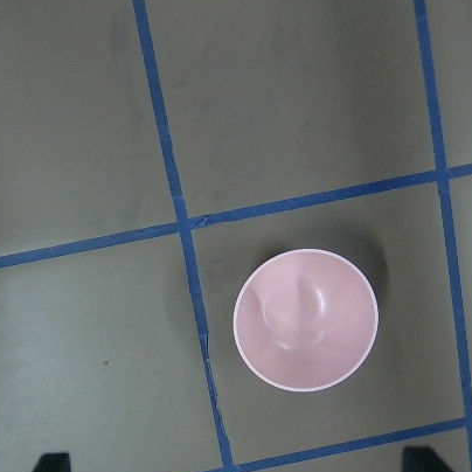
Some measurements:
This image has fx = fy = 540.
the small deep pink bowl at [305, 309] left/right of gripper: right
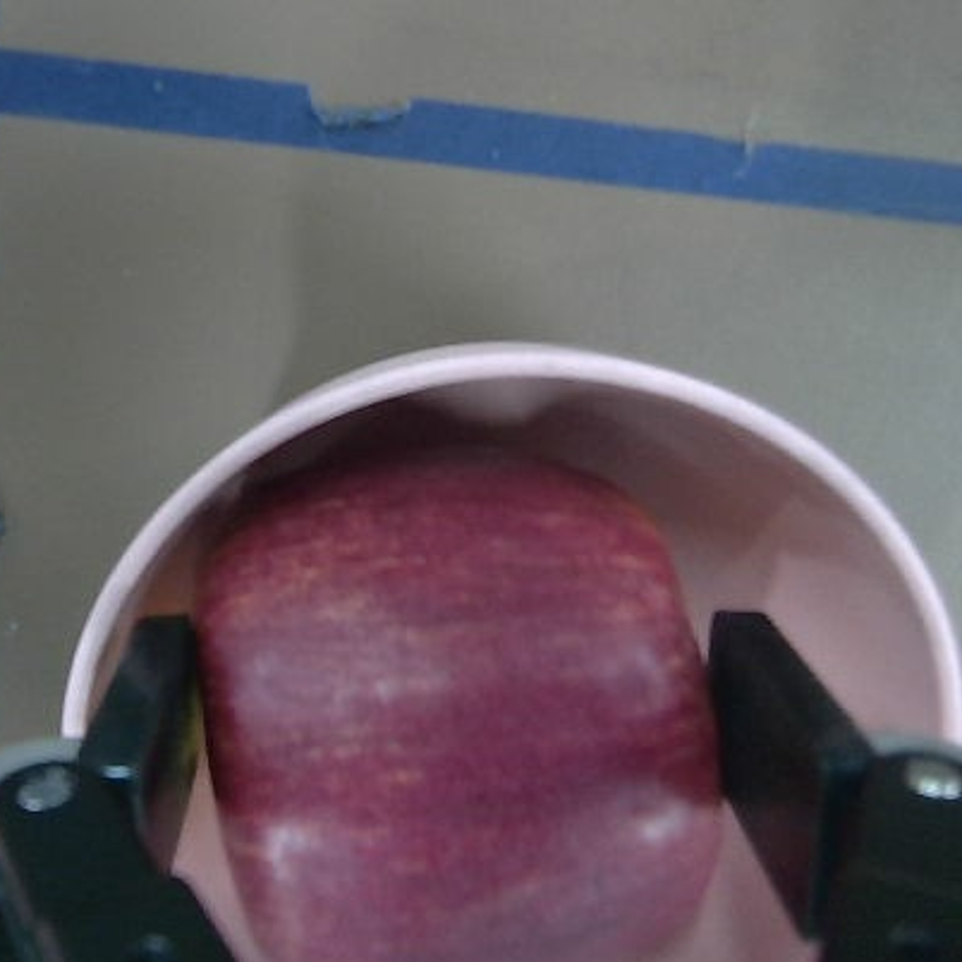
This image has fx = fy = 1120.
the small deep pink bowl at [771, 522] left/right of gripper: right
